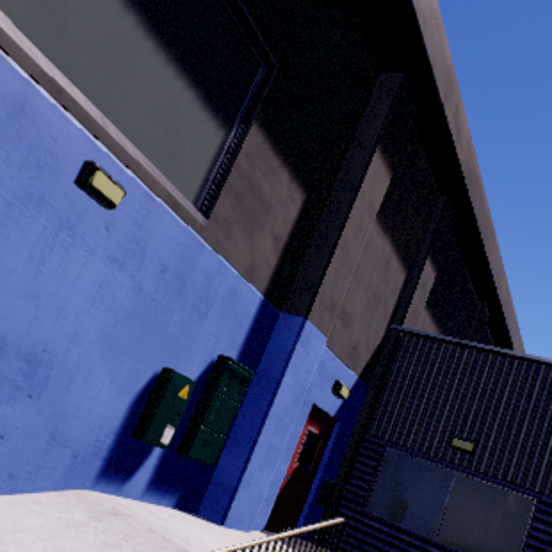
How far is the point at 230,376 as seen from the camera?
27.5ft

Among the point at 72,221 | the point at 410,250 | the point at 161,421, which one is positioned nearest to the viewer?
the point at 72,221

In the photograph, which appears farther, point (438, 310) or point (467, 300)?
point (467, 300)

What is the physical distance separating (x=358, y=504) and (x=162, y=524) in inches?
249

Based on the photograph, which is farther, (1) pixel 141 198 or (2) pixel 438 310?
(2) pixel 438 310

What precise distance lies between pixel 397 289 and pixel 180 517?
24.2 ft

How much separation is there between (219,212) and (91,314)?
242 cm

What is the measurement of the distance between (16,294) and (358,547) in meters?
8.91

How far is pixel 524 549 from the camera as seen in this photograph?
10088mm

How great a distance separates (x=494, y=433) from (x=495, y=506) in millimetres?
1389

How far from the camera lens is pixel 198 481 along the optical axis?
27.7 feet

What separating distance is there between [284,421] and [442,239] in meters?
7.02

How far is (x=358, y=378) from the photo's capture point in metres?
12.1

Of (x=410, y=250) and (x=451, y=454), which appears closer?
(x=451, y=454)

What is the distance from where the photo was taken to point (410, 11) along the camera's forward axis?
31.7ft

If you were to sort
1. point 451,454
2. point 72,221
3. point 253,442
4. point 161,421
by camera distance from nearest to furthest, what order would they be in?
point 72,221, point 161,421, point 253,442, point 451,454

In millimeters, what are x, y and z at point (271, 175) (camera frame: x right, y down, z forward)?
(-88, -1473, 8798)

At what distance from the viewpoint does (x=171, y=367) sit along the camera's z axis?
759cm

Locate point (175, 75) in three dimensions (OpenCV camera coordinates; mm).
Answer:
(-1227, -2368, 7086)

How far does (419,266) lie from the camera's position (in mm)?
13452

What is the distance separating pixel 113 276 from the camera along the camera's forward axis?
654 cm

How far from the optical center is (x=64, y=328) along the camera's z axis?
239 inches

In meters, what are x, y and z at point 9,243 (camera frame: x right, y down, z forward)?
(-2.57, -0.30, 5.44)
